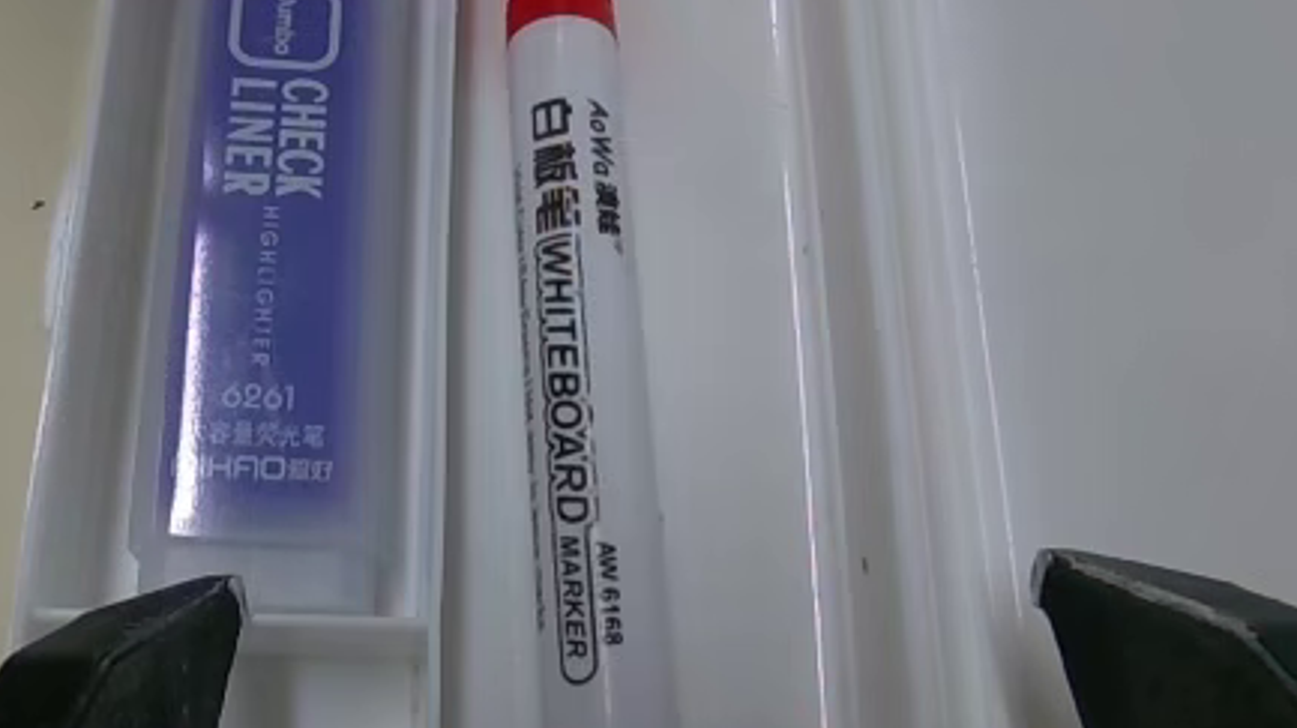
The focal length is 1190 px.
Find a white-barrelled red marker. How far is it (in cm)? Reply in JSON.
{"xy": [585, 355], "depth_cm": 12.6}
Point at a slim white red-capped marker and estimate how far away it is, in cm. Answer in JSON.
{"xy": [585, 474], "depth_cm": 12.3}
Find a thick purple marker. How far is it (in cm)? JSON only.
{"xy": [283, 262], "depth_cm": 12.2}
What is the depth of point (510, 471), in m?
0.131
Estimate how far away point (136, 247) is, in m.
0.134
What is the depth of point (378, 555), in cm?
12.2
